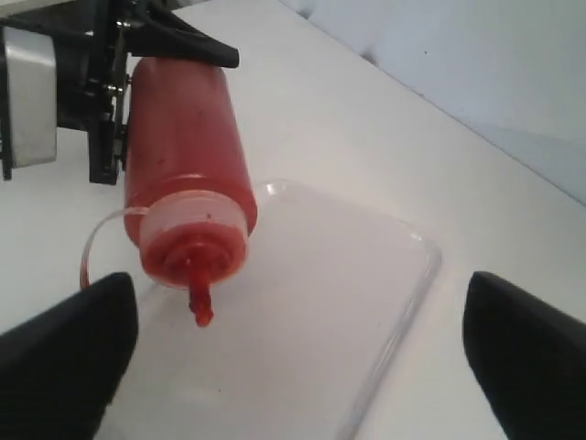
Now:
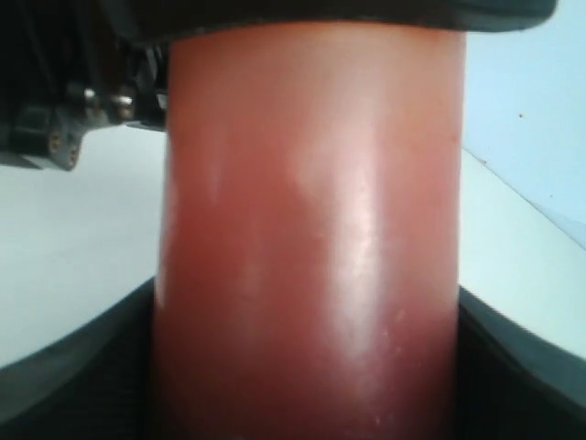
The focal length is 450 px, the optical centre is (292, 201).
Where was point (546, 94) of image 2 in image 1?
[445, 31]
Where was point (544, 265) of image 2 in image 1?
[463, 159]
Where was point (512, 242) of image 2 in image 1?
[439, 147]
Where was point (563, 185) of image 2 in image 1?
[473, 97]
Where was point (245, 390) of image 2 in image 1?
on the gripper
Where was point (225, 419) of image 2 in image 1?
on the gripper
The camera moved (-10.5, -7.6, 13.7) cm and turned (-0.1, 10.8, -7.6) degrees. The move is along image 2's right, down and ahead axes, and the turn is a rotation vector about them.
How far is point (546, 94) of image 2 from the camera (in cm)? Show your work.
Same point in image 1: (445, 31)
Lens distortion: small
Without the rotation = (445, 31) rotated by (0.1, -10.8, 7.6) degrees = (375, 54)
Shift in x = 375 - 546 = -171 px
Pixels from centre = 375 - 292 = 83 px
Depth = (focal length × move right - pixels from centre × move ahead) / shift = (450 × (-10.5) - 83 × 13.7) / (-171) = (-4725 - 1137.1) / (-171) = -5862.1 / (-171) = 34.3 cm
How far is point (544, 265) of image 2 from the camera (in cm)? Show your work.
Same point in image 1: (463, 159)
Lens distortion: small
Without the rotation = (463, 159) rotated by (0.1, -10.8, 7.6) degrees = (375, 177)
Shift in x = 375 - 544 = -169 px
Pixels from centre = 375 - 292 = 83 px
Depth = (focal length × move right - pixels from centre × move ahead) / shift = (450 × (-10.5) - 83 × 13.7) / (-169) = (-4725 - 1137.1) / (-169) = -5862.1 / (-169) = 34.7 cm
